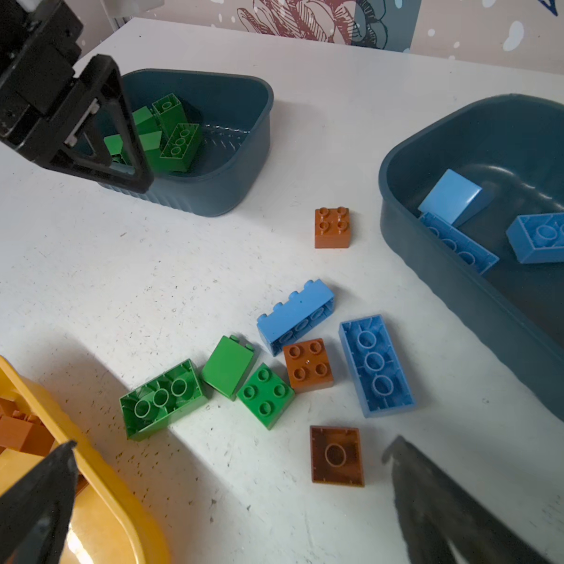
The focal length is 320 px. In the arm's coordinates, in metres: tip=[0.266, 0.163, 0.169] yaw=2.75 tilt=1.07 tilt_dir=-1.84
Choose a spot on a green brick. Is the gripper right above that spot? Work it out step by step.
Green brick: at (266, 394)
Going straight down, the gripper lands at: (278, 483)
Error right in the picture: about -0.003 m
Error up in the picture: about 0.052 m
Picture right, in the arm's axes = (cos(yaw), sin(yaw)) = (cos(2.75), sin(2.75)) = (-0.924, 0.382)
Picture up, in the arm's axes = (-sin(yaw), cos(yaw)) = (-0.382, -0.924)
Move = error right * picture right + error up * picture up = -0.003 * (-0.924, 0.382) + 0.052 * (-0.382, -0.924) = (-0.017, -0.049) m
New position = tip + move = (0.266, 0.163) + (-0.017, -0.049) = (0.249, 0.114) m
Length of the move = sqrt((-0.017)^2 + (-0.049)^2) = 0.052 m
Lined up (within 0.02 m)? 0.052 >= 0.02, so no
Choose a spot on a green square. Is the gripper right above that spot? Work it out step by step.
Green square: at (172, 396)
Going straight down, the gripper lands at: (278, 483)
Error right in the picture: about -0.078 m
Error up in the picture: about 0.056 m
Picture right, in the arm's axes = (cos(yaw), sin(yaw)) = (cos(2.75), sin(2.75)) = (-0.924, 0.382)
Picture up, in the arm's axes = (-sin(yaw), cos(yaw)) = (-0.382, -0.924)
Move = error right * picture right + error up * picture up = -0.078 * (-0.924, 0.382) + 0.056 * (-0.382, -0.924) = (0.051, -0.082) m
New position = tip + move = (0.266, 0.163) + (0.051, -0.082) = (0.317, 0.081) m
Length of the move = sqrt(0.051^2 + (-0.082)^2) = 0.097 m
Lined up (within 0.02 m)? 0.097 >= 0.02, so no
